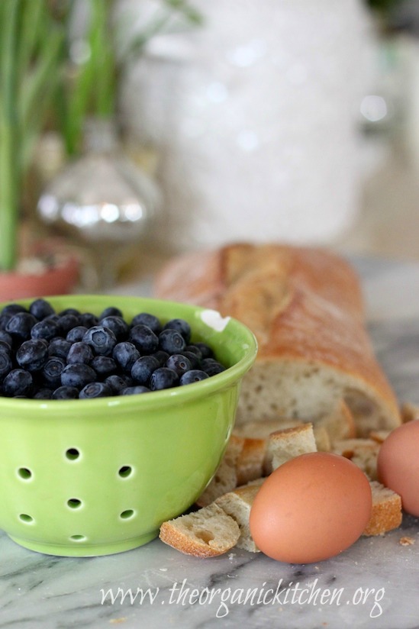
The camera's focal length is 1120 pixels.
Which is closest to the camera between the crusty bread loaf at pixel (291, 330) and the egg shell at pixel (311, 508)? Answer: Of the crusty bread loaf at pixel (291, 330) and the egg shell at pixel (311, 508), the one in front from the camera's view is the egg shell.
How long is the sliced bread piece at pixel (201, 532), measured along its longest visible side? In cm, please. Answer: The real-world length of the sliced bread piece at pixel (201, 532) comes to approximately 4 centimetres.
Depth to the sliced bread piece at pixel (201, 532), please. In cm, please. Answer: In this image, the depth of the sliced bread piece at pixel (201, 532) is roughly 52 centimetres.
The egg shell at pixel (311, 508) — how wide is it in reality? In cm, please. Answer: The egg shell at pixel (311, 508) measures 5 centimetres across.
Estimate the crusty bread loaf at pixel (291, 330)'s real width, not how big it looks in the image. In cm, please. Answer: For the crusty bread loaf at pixel (291, 330), the width is 12 centimetres.
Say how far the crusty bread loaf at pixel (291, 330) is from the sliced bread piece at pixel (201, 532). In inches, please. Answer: A string stretched from the crusty bread loaf at pixel (291, 330) to the sliced bread piece at pixel (201, 532) would measure 7 inches.
